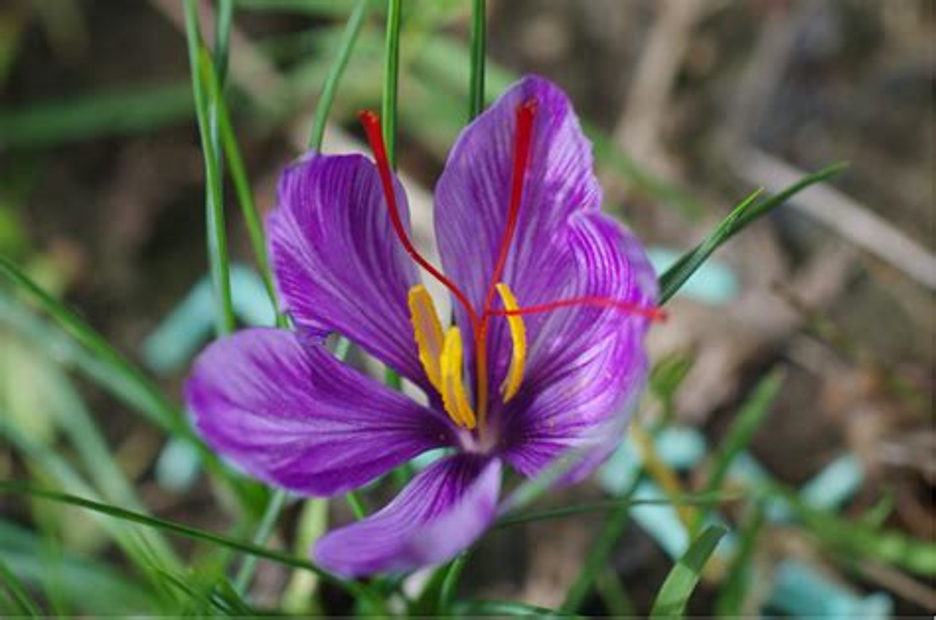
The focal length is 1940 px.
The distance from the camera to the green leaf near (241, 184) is 10.9in.
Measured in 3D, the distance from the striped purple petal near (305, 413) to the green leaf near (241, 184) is 1.8in.
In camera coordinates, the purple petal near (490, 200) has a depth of 10.2in.
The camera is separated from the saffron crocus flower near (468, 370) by 10.6in.
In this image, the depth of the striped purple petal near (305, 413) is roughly 9.6in.
